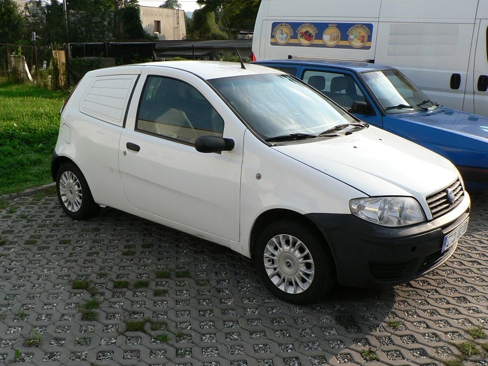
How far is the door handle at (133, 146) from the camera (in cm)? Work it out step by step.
Endpoints: (126, 145), (140, 149)
Actual size ≈ 11.5 cm
Size in pixels = √((140 − 126)² + (149 − 145)²) = 15 px
Focal length ≈ 490 px
Depth = focal length × actual size ÷ size in pixels = 490 × 11.5 ÷ 15 = 375.7 cm
